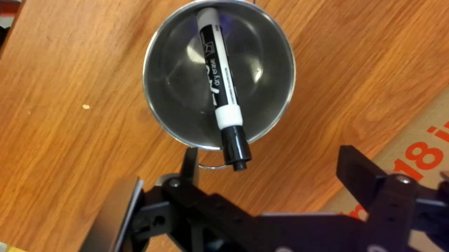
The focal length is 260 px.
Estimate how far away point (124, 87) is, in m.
0.223
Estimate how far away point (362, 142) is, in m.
0.265
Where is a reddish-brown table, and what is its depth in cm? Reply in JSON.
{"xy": [88, 70], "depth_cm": 21.5}
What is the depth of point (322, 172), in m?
0.276
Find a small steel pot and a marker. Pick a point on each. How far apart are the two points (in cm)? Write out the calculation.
Small steel pot: pixel (163, 92), depth ≈ 19.6 cm
Marker: pixel (221, 77), depth ≈ 17.1 cm
Difference across the image ≈ 4.6 cm
Depth difference = 19.6 − 17.1 = 2.5 cm
Distance = √(difference across the image² + depth difference²) = √(4.6² + 2.5²) = 5.2 cm
